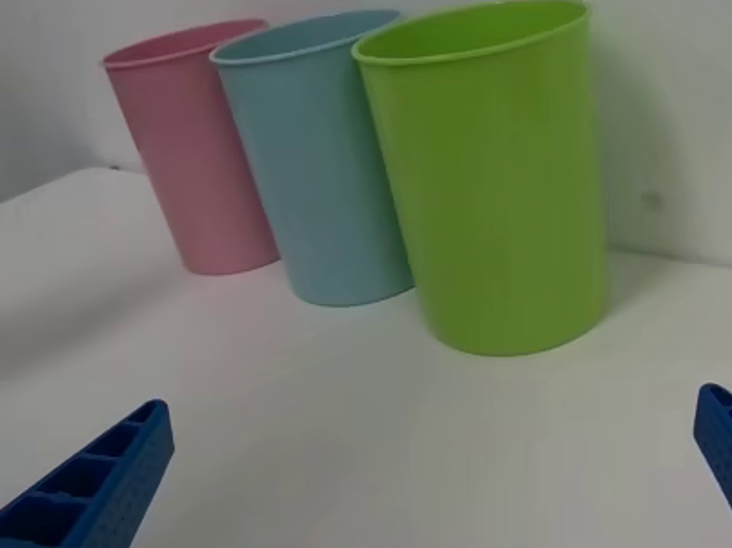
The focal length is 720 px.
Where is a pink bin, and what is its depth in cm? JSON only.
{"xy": [181, 119], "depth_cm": 65.0}
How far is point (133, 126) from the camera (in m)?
0.675
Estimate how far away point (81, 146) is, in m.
1.130
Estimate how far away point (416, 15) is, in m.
0.628
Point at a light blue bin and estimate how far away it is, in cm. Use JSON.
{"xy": [301, 115], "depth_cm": 54.0}
